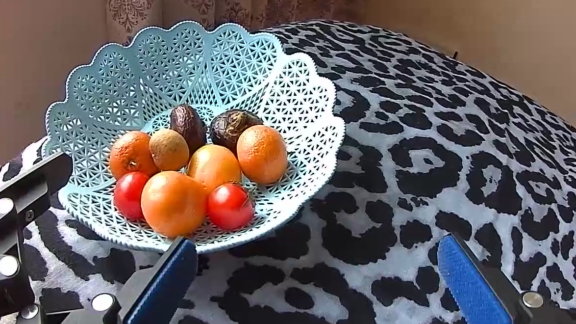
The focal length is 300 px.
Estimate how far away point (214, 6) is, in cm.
62.6
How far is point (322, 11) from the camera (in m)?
1.277
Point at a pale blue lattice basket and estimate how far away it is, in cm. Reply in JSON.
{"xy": [130, 87], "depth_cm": 22.9}
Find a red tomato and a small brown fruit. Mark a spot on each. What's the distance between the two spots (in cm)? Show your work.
Red tomato: at (231, 209), depth ≈ 16.0 cm
Small brown fruit: at (168, 149), depth ≈ 17.1 cm
Gap across the image ≈ 5.6 cm
Depth gap = 17.1 − 16.0 = 1.1 cm
Total distance = √(gap across the image² + depth gap²) = √(5.6² + 1.1²) = 5.7 cm
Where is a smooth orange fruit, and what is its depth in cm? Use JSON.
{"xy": [171, 200], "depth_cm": 14.2}
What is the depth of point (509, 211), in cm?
23.4
